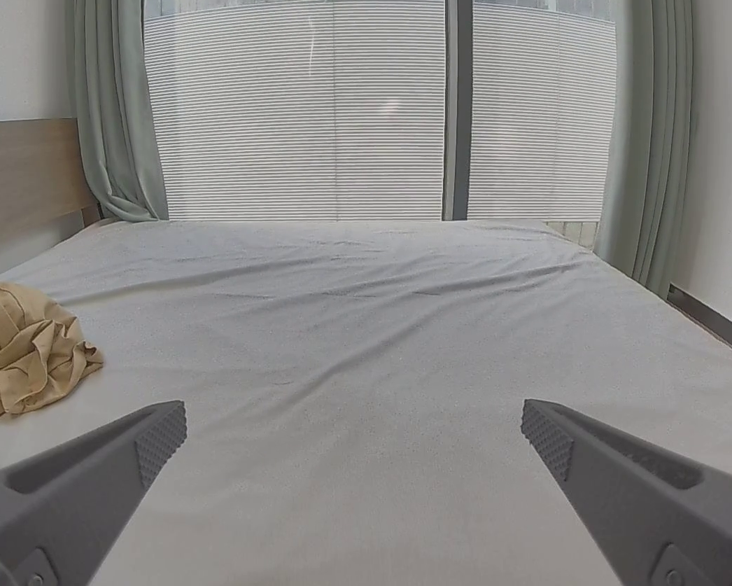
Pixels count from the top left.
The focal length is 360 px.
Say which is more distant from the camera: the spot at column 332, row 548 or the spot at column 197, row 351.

The spot at column 197, row 351

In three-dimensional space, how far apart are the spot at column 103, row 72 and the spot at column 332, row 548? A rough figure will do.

170 cm

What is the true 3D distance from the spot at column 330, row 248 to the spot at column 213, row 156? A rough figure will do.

80 cm

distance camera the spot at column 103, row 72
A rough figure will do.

107 cm

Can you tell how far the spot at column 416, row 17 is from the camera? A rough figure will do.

124 cm

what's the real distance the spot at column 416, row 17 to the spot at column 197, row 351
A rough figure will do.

150 cm

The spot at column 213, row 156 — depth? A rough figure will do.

146 cm

